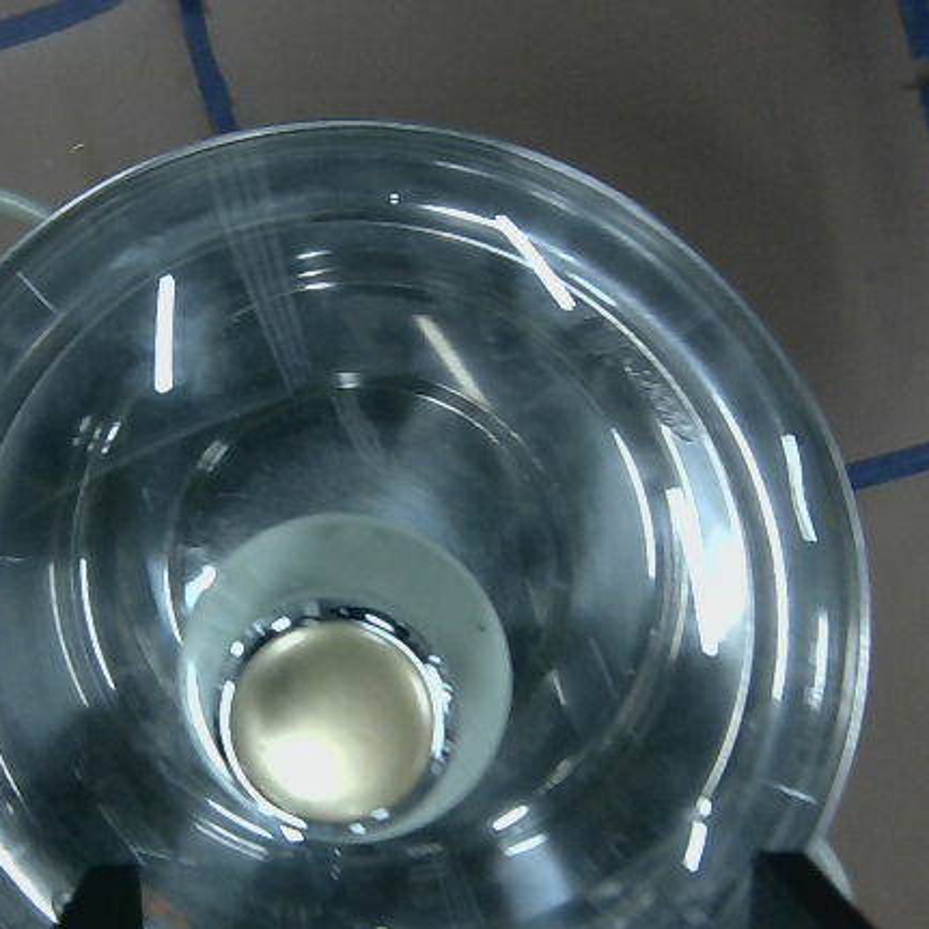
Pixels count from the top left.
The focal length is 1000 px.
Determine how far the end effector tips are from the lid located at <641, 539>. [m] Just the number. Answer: 0.155
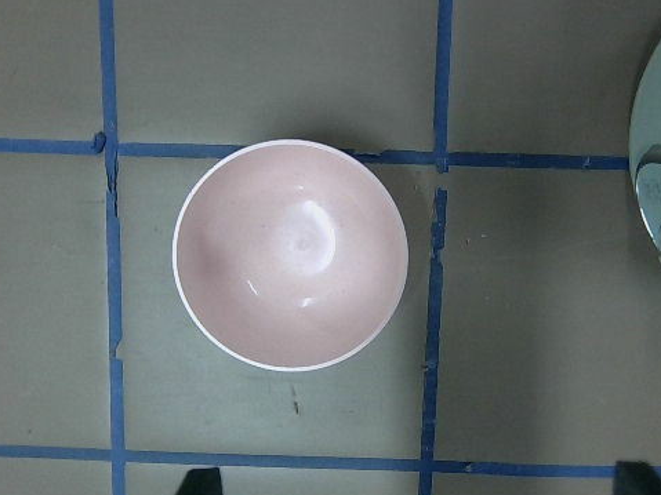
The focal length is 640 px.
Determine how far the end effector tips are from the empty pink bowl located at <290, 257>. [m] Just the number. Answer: 0.320
